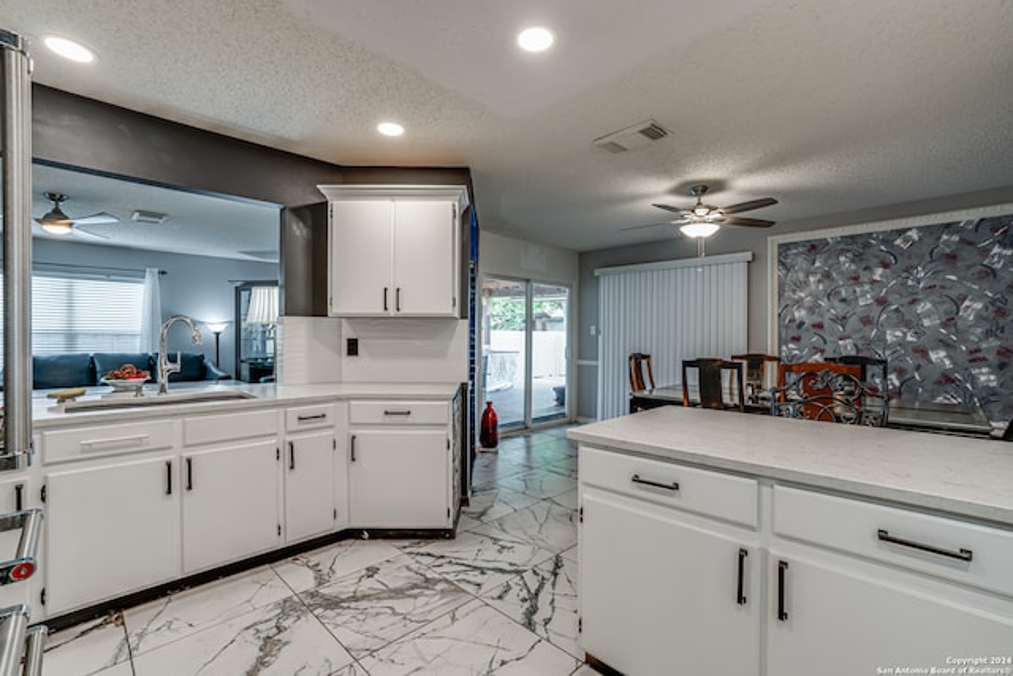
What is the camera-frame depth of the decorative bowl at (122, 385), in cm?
250.2
